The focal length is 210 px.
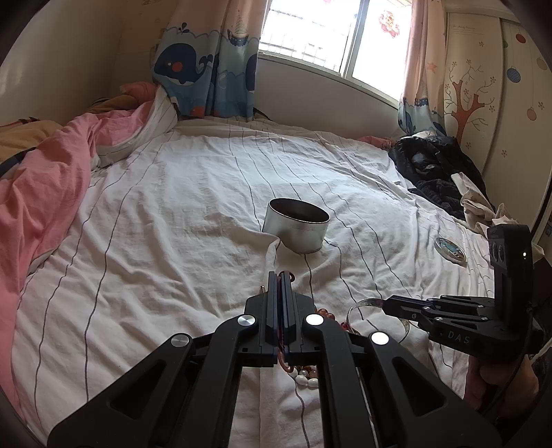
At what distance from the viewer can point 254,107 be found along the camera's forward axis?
1.033 m

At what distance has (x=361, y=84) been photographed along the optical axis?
116.4cm

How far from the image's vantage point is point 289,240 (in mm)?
295

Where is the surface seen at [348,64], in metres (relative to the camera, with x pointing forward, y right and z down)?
(1.073, 0.501, -1.083)

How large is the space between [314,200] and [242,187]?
0.514 feet

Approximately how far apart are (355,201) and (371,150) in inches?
29.40

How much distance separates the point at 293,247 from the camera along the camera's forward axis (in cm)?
29.7

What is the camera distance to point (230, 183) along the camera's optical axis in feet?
1.400

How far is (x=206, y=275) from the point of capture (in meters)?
0.221

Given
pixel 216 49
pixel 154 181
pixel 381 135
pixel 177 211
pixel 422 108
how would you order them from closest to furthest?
1. pixel 177 211
2. pixel 154 181
3. pixel 216 49
4. pixel 422 108
5. pixel 381 135

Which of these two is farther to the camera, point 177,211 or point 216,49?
point 216,49

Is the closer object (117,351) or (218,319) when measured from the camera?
(117,351)

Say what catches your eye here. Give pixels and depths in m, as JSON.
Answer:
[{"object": "bed", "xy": [166, 213], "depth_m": 0.286}]

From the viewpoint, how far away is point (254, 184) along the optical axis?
0.458 meters

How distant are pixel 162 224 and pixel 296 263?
190 mm

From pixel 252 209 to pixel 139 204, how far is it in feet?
0.642

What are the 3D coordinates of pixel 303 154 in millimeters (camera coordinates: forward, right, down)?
(809, 115, -280)

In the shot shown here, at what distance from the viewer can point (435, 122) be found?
39.78 inches
